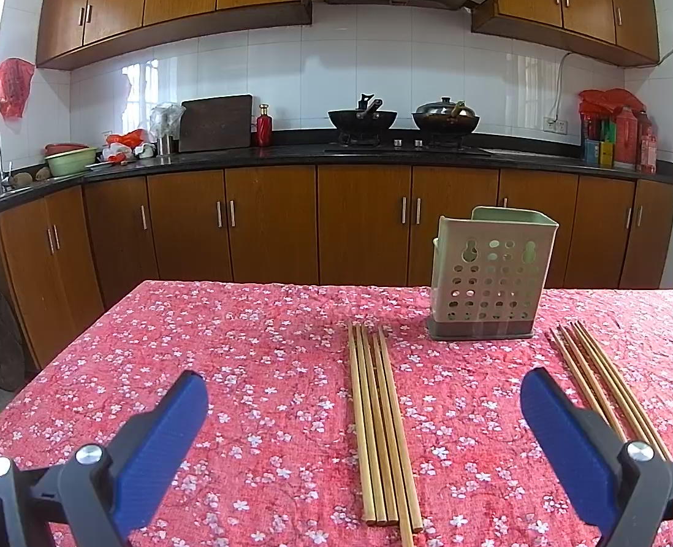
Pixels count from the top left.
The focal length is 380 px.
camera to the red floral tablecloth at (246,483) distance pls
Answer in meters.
0.241 meters
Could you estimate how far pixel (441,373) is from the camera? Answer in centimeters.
36.5 centimeters
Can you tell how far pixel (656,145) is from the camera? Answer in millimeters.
1407 millimeters
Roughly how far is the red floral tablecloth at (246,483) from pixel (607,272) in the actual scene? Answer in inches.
79.1 inches
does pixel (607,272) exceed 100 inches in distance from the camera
no
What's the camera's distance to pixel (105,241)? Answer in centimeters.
161.5 centimeters
